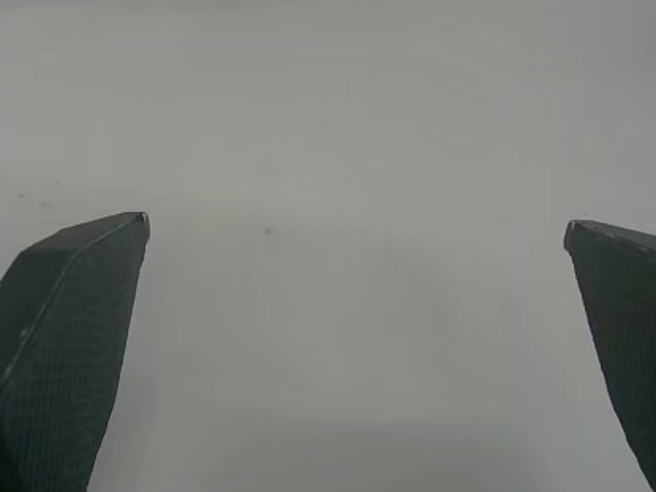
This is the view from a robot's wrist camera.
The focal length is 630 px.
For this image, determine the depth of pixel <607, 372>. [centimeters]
8.9
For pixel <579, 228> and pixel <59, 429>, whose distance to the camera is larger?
pixel <579, 228>
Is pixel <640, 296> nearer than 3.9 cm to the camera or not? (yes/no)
No.
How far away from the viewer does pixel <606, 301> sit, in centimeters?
9.1
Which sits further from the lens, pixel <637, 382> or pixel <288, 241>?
pixel <288, 241>
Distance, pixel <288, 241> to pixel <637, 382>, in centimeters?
6.7
